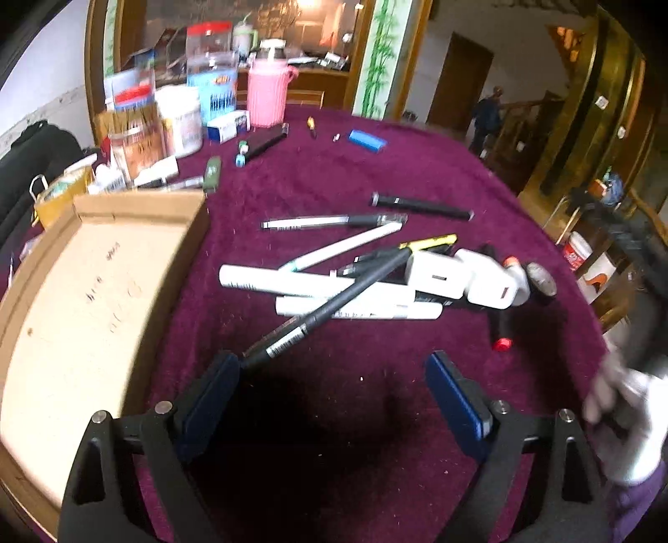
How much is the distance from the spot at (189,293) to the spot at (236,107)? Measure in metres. 0.412 m
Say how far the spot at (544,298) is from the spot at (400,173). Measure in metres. 0.269 m
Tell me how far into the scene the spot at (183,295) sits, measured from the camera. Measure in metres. 0.169 m
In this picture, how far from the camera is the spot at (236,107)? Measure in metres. 0.386 m
